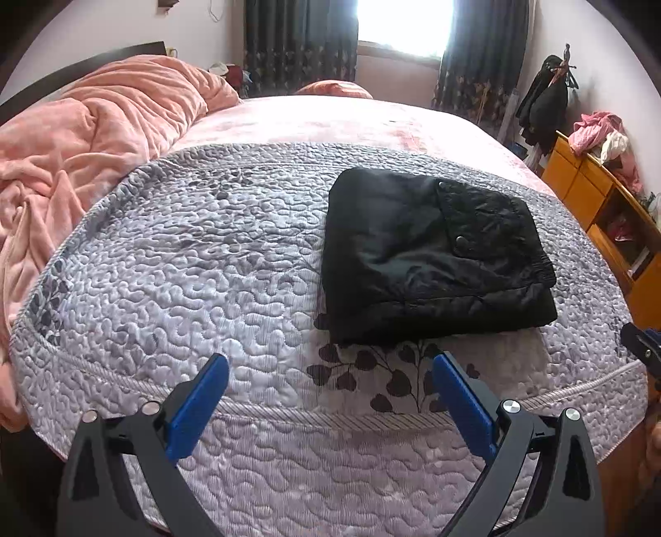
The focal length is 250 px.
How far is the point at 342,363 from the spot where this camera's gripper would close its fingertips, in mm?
104

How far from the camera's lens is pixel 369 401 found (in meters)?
0.207

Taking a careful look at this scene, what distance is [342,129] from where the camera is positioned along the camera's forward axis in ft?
2.055

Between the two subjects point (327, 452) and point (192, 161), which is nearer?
point (327, 452)

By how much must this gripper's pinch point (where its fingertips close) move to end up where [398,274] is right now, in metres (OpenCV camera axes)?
(0.056, -0.041, 0.068)

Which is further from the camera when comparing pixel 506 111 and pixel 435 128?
pixel 506 111

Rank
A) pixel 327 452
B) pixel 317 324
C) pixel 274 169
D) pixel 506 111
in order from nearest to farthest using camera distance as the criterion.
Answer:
pixel 327 452, pixel 317 324, pixel 274 169, pixel 506 111

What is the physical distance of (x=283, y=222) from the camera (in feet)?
1.113

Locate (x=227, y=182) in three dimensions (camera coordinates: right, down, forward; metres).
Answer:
(-0.182, -0.177, 0.403)

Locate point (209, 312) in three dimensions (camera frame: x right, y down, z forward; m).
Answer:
(-0.128, 0.033, 0.249)

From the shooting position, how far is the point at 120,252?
0.285 meters

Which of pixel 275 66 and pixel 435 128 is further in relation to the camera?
pixel 275 66

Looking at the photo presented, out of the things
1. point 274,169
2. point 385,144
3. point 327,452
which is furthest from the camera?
point 385,144

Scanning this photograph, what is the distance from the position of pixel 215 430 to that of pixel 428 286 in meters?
0.223

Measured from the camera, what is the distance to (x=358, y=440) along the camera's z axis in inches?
7.37

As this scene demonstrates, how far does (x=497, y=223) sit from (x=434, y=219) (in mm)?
92

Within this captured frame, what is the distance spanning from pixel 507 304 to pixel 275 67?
122.75 inches

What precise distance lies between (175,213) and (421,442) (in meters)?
0.444

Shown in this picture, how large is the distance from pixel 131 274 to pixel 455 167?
26.65 inches

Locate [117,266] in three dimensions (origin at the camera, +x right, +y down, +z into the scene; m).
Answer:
(-0.303, -0.022, 0.269)

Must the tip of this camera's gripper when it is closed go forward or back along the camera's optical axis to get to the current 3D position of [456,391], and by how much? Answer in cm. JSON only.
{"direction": "back", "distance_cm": 4.2}

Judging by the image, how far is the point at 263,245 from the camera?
1.016 feet

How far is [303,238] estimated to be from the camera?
32.1 cm

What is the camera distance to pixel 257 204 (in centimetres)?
36.2

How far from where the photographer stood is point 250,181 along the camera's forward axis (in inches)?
15.91

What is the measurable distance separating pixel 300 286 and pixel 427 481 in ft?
0.784

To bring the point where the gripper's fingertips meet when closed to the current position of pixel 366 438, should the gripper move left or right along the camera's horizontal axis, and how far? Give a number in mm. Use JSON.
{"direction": "right", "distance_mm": 33}
